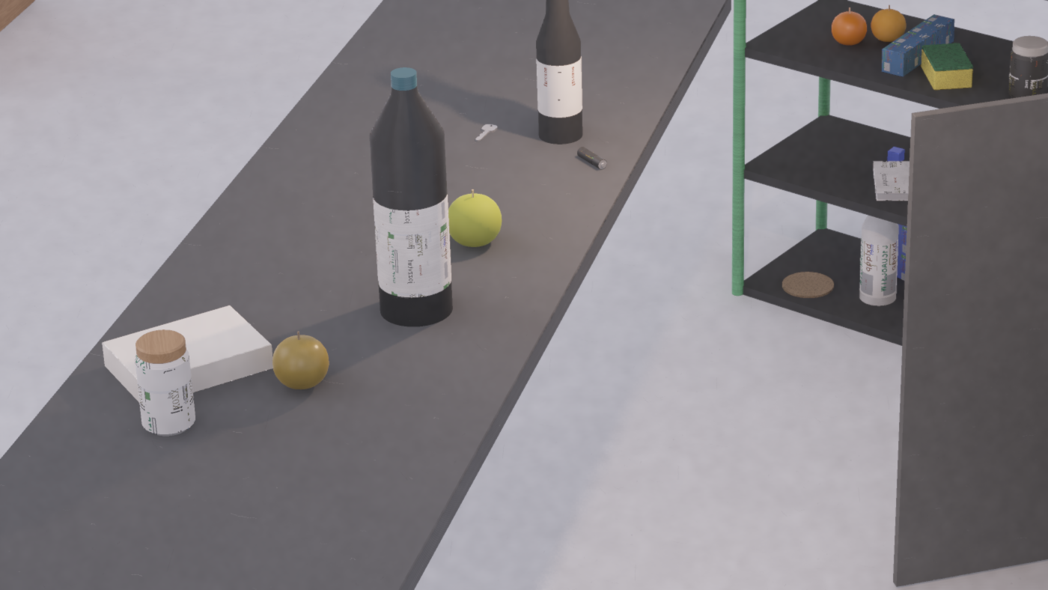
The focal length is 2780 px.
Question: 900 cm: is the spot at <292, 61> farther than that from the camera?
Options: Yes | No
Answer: No

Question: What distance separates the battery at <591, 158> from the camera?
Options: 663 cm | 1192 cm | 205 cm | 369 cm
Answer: 369 cm

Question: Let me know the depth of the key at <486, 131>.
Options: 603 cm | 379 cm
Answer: 379 cm

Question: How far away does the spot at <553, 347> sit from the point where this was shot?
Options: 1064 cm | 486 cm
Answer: 486 cm

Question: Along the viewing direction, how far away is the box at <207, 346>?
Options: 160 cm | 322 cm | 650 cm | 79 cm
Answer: 322 cm

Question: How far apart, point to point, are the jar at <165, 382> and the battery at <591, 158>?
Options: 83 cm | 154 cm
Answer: 83 cm

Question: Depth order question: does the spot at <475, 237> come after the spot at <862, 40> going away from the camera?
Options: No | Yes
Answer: No

